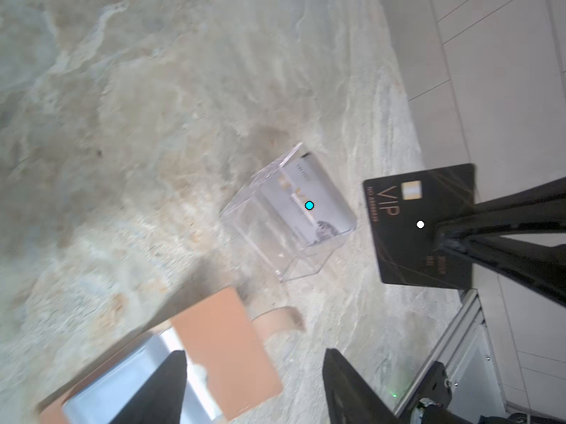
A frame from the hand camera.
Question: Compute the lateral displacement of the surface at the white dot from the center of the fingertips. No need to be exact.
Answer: 109 mm right.

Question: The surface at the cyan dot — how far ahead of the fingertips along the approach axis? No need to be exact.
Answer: 166 mm.

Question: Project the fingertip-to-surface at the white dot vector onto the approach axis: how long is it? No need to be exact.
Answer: 78 mm.

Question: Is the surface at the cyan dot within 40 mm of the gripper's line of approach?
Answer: No.

